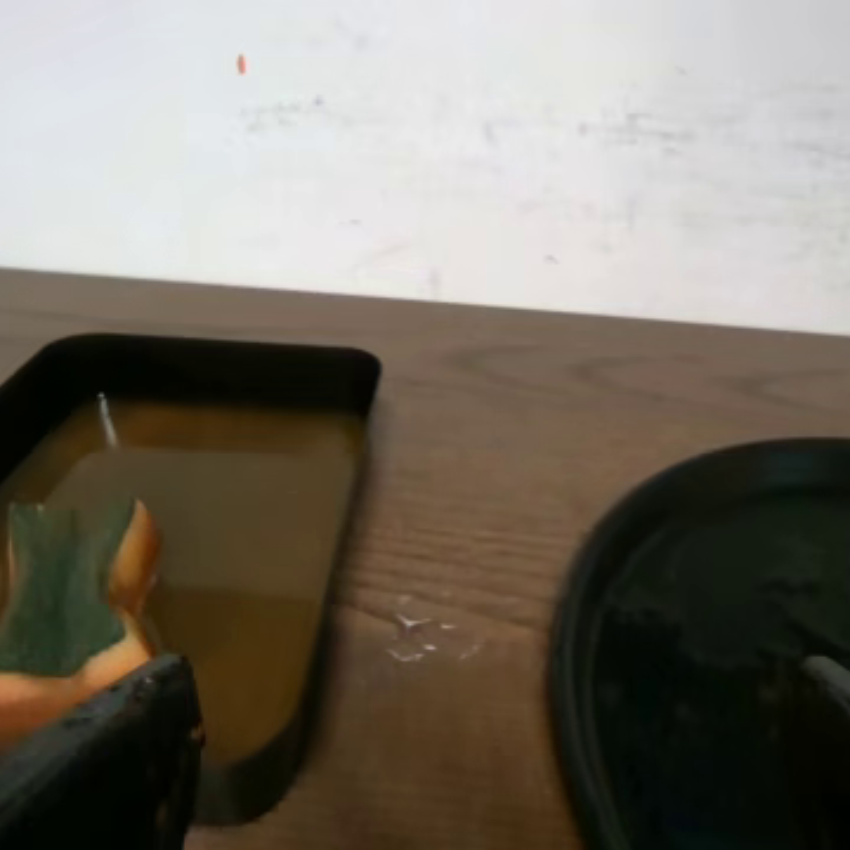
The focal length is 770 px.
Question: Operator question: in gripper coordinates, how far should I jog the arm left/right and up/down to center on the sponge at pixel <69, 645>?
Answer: left by 14.7 centimetres; down by 11.3 centimetres

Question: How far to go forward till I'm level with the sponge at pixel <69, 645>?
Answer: 13.3 centimetres

